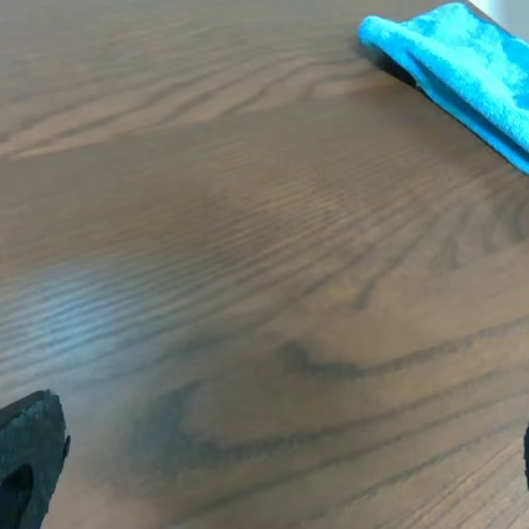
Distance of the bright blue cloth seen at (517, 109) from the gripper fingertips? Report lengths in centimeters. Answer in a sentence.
From the fingertips, the distance to the bright blue cloth seen at (517, 109) comes to 35.4 cm.
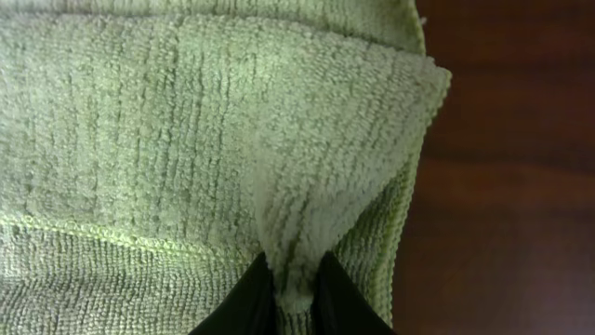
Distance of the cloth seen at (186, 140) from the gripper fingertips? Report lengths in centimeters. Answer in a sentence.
From the fingertips, the distance to the cloth seen at (186, 140) comes to 5.7 cm.
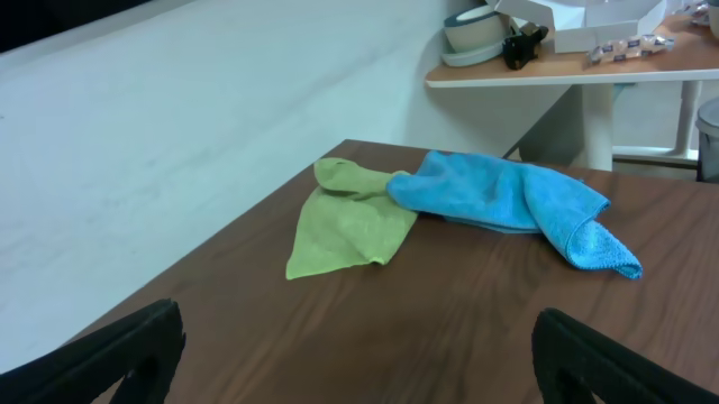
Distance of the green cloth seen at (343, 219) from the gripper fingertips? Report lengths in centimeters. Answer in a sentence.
From the fingertips, the distance to the green cloth seen at (343, 219) comes to 44.3 cm.
